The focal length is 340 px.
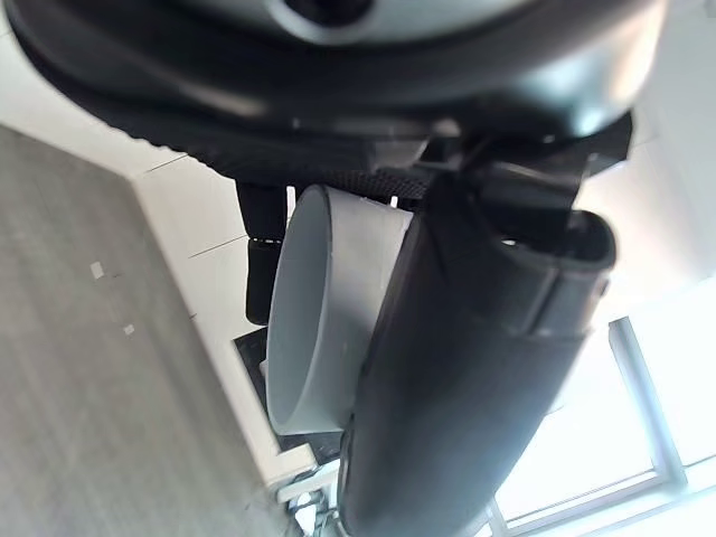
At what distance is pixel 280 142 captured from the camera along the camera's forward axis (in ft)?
0.17

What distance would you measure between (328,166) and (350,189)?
2.02 inches

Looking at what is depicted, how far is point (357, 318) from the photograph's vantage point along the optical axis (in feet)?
0.29

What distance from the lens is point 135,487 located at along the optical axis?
3.115ft

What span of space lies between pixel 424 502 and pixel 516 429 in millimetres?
28

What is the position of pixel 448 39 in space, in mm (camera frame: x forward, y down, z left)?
(41, -29, -9)

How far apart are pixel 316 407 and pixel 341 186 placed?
6.6 cm

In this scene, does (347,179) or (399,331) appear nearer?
(399,331)

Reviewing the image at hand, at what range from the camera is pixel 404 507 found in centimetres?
7.7

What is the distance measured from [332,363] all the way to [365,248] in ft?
0.10

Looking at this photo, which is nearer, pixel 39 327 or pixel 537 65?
pixel 537 65

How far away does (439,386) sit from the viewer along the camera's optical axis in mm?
64

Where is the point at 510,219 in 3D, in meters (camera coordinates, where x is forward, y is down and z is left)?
(0.055, -0.010, -0.022)

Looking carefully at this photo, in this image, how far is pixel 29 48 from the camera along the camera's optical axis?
4.5cm

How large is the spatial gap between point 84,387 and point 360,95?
1.23 meters

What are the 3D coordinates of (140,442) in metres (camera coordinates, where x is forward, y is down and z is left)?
(1.022, 0.486, 0.704)

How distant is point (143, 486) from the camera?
0.97m

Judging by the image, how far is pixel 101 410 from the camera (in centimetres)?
94.7

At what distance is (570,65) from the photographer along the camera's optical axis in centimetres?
4.2

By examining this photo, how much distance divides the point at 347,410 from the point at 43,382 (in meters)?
1.12

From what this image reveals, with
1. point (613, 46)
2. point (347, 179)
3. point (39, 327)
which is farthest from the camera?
point (39, 327)

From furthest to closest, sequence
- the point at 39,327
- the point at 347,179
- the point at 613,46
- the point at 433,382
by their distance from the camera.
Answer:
the point at 39,327
the point at 347,179
the point at 433,382
the point at 613,46

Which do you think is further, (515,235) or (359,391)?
(359,391)
